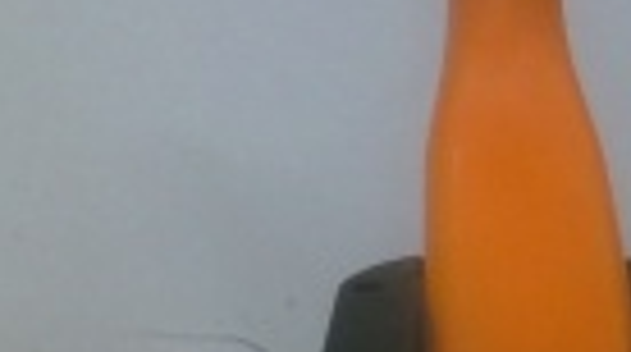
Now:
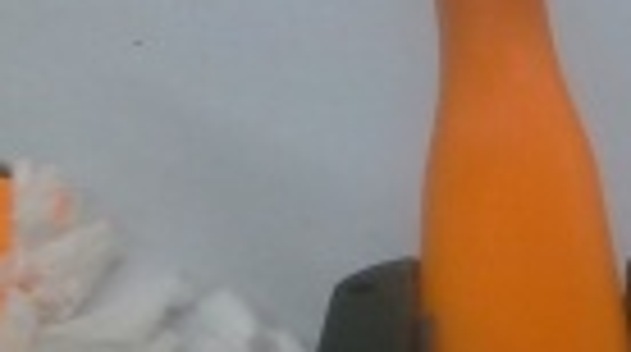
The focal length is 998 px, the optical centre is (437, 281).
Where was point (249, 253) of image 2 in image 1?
out of view
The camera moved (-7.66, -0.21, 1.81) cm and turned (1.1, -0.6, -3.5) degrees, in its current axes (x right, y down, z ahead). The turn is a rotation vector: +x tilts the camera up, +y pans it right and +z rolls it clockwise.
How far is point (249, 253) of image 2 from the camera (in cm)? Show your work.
In image 1: out of view, so can't triangulate
Depth ≈ 19.7 cm
